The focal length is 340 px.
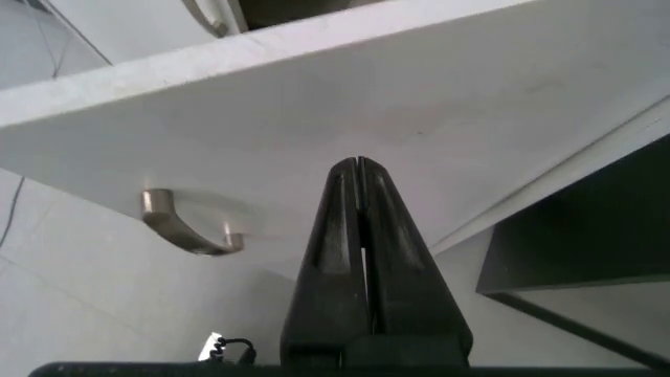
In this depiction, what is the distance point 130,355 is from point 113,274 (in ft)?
0.727

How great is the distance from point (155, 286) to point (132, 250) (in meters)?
0.125

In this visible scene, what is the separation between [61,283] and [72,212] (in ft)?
0.667

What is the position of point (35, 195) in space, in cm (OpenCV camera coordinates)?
(-89.6, 2.8, 102.8)

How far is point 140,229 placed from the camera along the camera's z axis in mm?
969

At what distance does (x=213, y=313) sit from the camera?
2.947 ft

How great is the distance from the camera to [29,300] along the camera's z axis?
37.59 inches

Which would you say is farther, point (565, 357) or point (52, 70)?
point (52, 70)

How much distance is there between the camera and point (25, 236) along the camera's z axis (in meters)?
1.005

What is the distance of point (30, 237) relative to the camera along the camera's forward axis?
3.290 ft

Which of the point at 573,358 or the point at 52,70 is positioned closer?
the point at 573,358

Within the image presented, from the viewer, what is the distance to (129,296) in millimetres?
930

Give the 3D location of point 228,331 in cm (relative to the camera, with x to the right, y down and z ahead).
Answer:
(-26.7, 37.8, 88.5)

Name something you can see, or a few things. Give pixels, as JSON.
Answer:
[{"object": "handle", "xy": [194, 224]}]

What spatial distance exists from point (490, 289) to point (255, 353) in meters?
0.592

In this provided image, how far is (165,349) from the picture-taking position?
0.884 metres

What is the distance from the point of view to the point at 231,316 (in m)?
0.889
